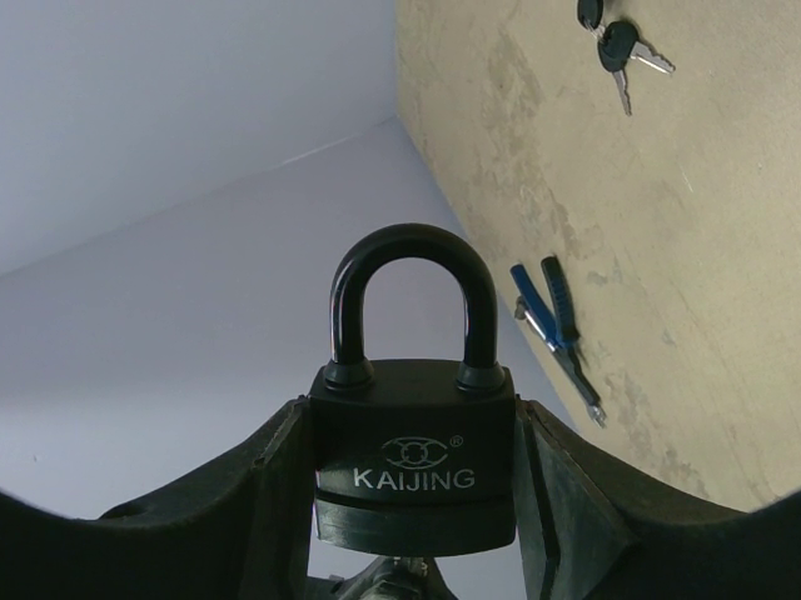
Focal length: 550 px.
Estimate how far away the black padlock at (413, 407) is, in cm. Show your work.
Real size ~ 8.7 cm
Edges: (413, 224), (413, 555)
Apparent size = 555 - 224 = 331 px
Distance = focal length * real size / apparent size = 550 * 8.7 / 331 = 14.5 cm
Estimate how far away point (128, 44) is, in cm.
59.2
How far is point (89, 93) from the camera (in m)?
0.63
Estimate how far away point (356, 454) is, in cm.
13.8
